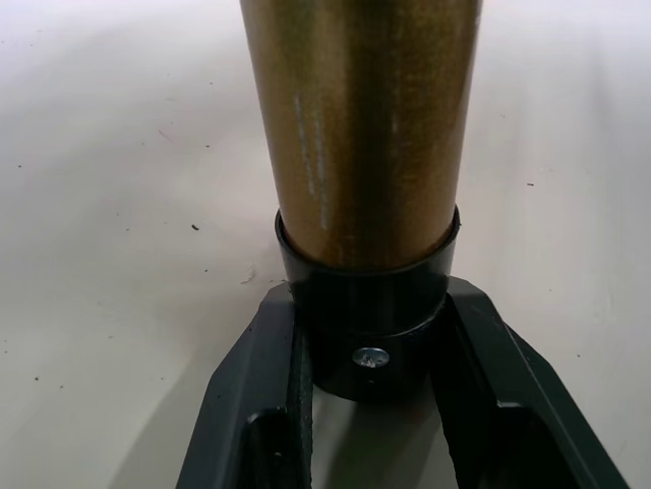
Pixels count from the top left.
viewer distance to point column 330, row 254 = 6 cm.
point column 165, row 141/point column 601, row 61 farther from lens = Point column 601, row 61.
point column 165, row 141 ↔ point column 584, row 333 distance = 16 cm.
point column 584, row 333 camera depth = 10 cm.
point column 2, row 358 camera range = 10 cm.
